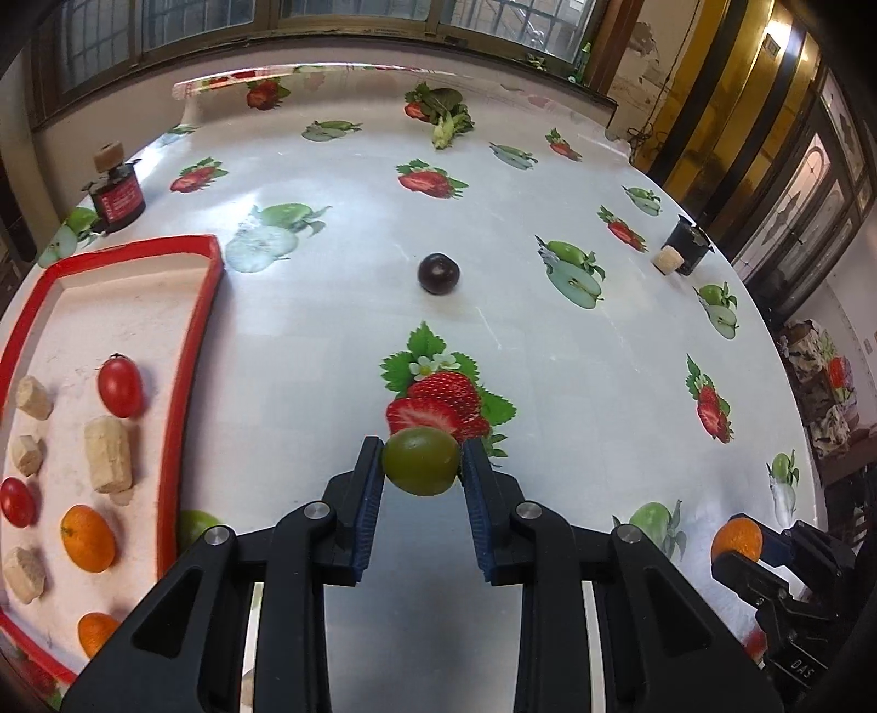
Prompt: Shifting the green grape-like fruit seen at <421, 461> which way, left or right in the camera view, would widen the horizontal gap between it and the black cup?
Response: Left.

Prompt: If the image were cropped to keep only x < width / 2, would the part of the red-rimmed tray seen at <192, 340> be cut out?
Response: No.

Prompt: Swinging the camera right or left would put the black cup closer to the centre of view. Which is it?
Response: Right.

Prompt: If the green grape-like fruit seen at <421, 461> and the black cup swapped places, would the green grape-like fruit seen at <421, 461> look smaller to the camera afterward?
Response: Yes.

Prompt: Viewed upside down, would the black cup look higher in the photo than the green grape-like fruit seen at <421, 461>?
Response: No.

